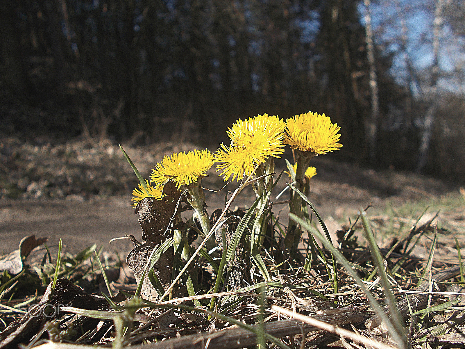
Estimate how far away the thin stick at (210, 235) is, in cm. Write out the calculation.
Edges: (258, 177), (158, 300)
Physical span ≈ 6.8 cm
Span in the image = √((258 - 158)² + (300 - 177)²) = 159 px
Focal length ≈ 350 px
Depth = focal length · physical span / span in the image = 350 · 6.8 / 159 = 15.0 cm
